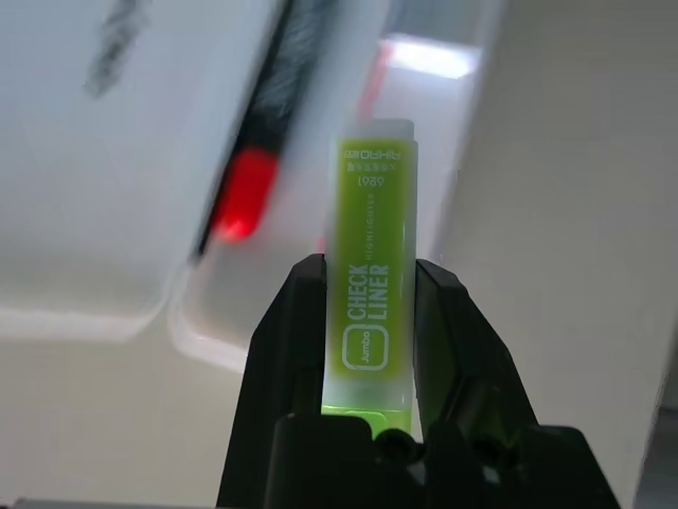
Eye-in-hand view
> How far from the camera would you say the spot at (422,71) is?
6.7in.
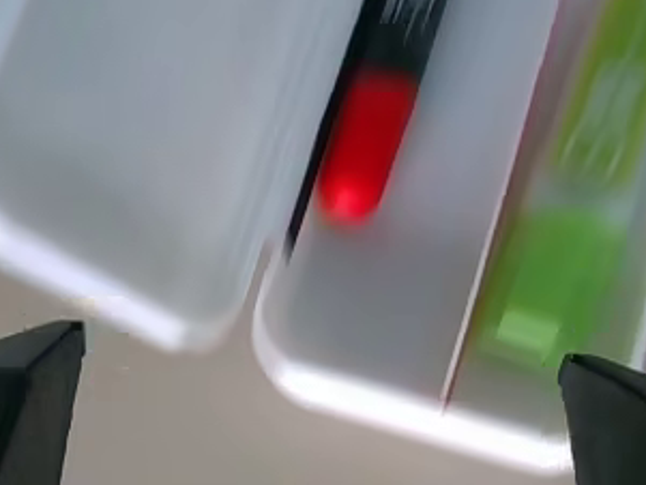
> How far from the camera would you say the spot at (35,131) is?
5.9in.
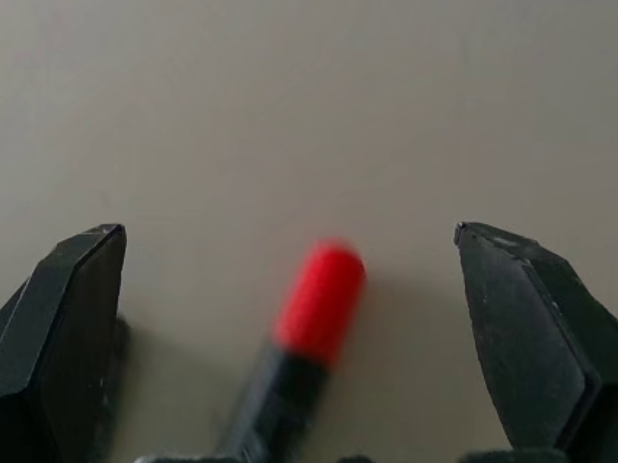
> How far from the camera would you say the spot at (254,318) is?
6.4in.
